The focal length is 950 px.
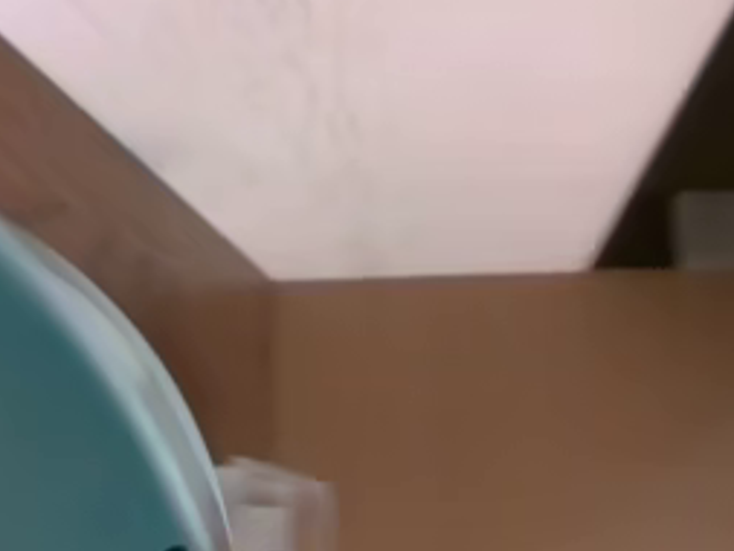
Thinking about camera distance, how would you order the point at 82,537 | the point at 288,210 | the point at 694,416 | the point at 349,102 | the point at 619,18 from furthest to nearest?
1. the point at 694,416
2. the point at 288,210
3. the point at 349,102
4. the point at 619,18
5. the point at 82,537

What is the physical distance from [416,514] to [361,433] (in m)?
0.11

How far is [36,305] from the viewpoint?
0.12 m

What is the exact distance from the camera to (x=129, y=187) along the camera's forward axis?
0.64 m

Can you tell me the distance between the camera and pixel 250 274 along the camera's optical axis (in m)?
0.99

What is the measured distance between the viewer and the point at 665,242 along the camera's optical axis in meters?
1.10

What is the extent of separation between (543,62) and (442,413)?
2.013ft

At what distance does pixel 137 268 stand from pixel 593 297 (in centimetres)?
60.5

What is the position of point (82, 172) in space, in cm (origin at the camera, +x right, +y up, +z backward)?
(-17.4, 6.3, -55.6)

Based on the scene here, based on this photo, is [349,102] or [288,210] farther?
[288,210]

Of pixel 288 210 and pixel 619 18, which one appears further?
pixel 288 210

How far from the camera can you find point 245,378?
95.8 centimetres

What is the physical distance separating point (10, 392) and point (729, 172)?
1.05 metres

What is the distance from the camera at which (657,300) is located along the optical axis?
1.09m

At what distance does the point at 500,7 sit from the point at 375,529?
28.64 inches

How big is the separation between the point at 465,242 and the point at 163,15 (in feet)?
1.79

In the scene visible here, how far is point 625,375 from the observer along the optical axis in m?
1.07

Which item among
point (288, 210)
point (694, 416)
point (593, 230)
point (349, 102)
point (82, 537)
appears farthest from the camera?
point (694, 416)

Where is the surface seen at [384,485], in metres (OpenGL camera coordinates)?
(0.015, -0.235, -1.071)

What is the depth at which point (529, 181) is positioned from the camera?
0.76 m

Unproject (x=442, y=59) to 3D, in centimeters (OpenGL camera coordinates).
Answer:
(3.9, 11.8, -52.1)

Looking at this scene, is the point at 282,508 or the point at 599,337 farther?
the point at 599,337

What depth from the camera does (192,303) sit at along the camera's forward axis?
2.556 feet
